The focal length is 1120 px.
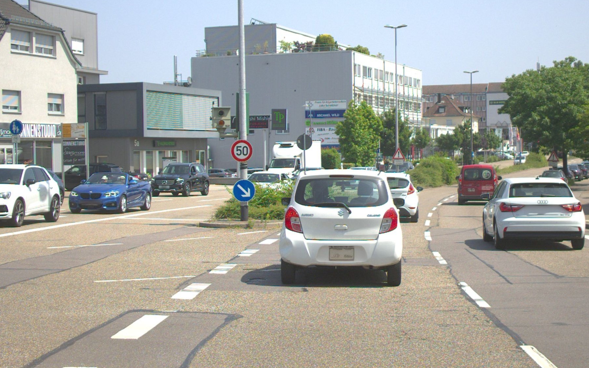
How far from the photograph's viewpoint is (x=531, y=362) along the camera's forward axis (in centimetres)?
907

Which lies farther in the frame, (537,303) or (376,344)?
(537,303)

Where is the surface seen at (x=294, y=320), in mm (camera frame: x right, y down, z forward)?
(-2, 1387, 11500)

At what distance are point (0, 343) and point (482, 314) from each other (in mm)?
5130

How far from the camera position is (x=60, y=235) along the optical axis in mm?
25078

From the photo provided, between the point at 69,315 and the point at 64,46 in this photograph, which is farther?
the point at 64,46

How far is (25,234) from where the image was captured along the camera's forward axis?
83.1 ft

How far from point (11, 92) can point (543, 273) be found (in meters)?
50.4

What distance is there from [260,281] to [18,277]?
3.35m

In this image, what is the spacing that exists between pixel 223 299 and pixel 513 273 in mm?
5584

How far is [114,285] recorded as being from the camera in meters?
14.6

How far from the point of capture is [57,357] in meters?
9.17

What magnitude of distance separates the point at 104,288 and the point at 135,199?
2273 cm

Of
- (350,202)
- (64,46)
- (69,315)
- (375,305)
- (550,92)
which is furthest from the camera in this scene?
(550,92)

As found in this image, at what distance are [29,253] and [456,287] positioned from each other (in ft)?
27.3

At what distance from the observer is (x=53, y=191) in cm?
3020

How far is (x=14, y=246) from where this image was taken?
21.4 m

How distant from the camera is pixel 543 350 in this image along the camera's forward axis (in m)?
9.72

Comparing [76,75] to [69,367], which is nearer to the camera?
[69,367]

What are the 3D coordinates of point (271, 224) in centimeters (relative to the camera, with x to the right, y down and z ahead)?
(-59, 103, 2895)

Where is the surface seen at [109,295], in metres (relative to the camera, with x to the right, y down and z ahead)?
(-2.23, 1.34, 13.57)

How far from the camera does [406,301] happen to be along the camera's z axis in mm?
13206

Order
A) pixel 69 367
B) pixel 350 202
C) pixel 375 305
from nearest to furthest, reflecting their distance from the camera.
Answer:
pixel 69 367 → pixel 375 305 → pixel 350 202
